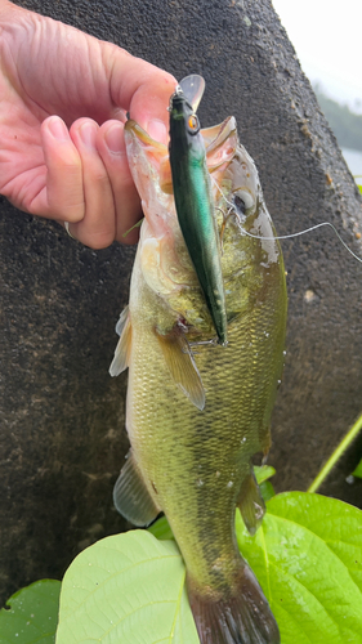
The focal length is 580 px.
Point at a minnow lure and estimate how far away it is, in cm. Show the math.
Pixel: (197, 200)
Endpoints: (182, 81), (223, 344)
Size in the image = √((223 − 182)² + (344 − 81)²) = 266 px
Real size ≈ 11.5 cm
Depth = focal length × real size ÷ size in the image = 580 × 11.5 ÷ 266 = 25.1 cm
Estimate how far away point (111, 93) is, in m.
0.35
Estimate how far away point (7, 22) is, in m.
0.36
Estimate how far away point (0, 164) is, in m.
0.37
